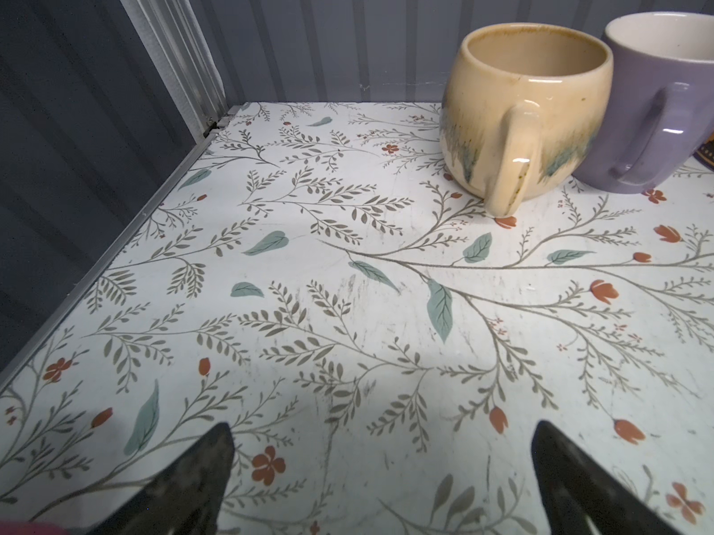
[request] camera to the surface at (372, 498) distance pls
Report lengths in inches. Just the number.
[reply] 5.0
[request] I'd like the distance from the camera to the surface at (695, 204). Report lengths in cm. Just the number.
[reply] 20.0
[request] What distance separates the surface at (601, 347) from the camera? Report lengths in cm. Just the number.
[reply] 14.9
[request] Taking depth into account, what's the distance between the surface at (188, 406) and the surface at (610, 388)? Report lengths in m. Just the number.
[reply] 0.212
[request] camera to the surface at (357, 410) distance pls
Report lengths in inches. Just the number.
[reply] 5.8
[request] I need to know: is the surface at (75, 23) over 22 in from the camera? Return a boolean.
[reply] False
